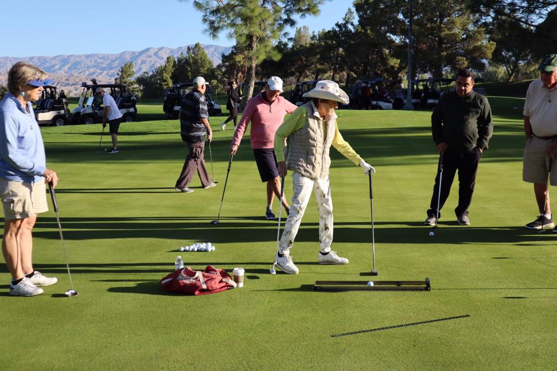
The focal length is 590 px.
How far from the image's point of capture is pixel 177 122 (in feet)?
99.9

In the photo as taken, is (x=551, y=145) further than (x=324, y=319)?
Yes

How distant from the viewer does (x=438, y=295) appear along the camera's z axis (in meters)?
5.32

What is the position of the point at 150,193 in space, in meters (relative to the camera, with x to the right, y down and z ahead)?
(-2.44, 0.15, 11.34)

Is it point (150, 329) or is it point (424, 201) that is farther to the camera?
point (424, 201)

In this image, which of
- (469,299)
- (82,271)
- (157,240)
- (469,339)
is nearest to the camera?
(469,339)

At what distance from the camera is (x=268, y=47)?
3581 cm

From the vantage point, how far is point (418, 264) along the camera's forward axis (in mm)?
6367

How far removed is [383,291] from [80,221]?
522 centimetres

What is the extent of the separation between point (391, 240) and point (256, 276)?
220 centimetres

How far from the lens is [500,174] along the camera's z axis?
505 inches

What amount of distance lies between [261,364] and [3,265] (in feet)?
12.8

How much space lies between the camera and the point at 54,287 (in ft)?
18.7

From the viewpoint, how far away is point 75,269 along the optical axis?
6336 mm

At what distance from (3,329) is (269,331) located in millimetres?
2076

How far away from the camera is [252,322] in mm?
4711

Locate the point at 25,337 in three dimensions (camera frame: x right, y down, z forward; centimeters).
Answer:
(-190, 114, 445)

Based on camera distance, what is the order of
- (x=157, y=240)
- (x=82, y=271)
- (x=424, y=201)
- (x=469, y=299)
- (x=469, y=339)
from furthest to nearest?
(x=424, y=201), (x=157, y=240), (x=82, y=271), (x=469, y=299), (x=469, y=339)

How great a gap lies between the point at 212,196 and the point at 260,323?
632 centimetres

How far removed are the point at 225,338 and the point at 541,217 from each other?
5.28 m

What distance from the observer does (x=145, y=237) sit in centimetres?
776

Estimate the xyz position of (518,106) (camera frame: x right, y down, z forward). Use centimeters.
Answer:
(1599, -524, 3966)
